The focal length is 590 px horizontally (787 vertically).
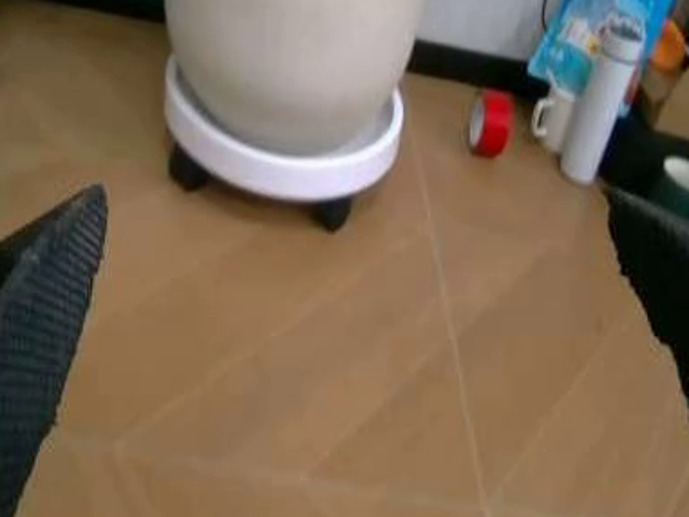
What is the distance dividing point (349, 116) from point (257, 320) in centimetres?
25.2

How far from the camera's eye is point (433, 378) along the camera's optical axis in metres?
0.800

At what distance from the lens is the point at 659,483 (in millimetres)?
778

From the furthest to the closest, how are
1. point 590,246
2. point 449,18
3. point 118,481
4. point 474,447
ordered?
point 449,18 → point 590,246 → point 474,447 → point 118,481

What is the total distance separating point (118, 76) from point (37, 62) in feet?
0.527

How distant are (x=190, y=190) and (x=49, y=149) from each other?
24.6 centimetres

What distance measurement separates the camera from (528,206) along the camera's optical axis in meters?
1.097

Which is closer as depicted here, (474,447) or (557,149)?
(474,447)

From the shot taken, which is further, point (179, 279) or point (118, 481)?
point (179, 279)

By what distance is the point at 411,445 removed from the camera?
73.0cm

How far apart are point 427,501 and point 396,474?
40 millimetres

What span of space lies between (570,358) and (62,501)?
68.1 centimetres

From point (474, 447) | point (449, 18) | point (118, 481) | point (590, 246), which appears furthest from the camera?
point (449, 18)

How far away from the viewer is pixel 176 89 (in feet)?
2.892

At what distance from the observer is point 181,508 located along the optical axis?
622mm

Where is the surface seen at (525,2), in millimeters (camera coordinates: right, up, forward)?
(396, 424, 1295)

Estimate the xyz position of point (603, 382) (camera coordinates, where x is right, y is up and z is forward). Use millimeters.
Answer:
(361, -128, 865)

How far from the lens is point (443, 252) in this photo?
0.968 meters

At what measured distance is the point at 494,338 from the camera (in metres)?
0.872

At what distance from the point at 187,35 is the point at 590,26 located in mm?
818

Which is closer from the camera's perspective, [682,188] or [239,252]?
[239,252]

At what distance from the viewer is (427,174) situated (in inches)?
43.24

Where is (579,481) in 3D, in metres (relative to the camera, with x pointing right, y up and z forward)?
(0.284, -0.202, 0.754)
